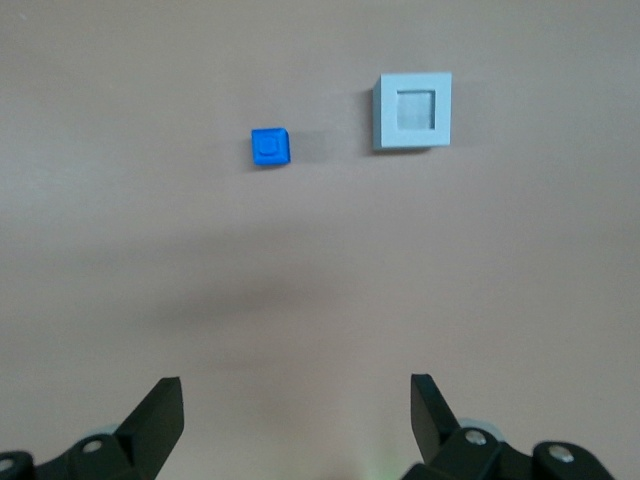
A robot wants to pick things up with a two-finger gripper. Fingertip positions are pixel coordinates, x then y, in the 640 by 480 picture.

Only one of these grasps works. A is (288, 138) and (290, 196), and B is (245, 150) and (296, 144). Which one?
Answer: B

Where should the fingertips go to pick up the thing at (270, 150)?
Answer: [[247, 148], [294, 146]]

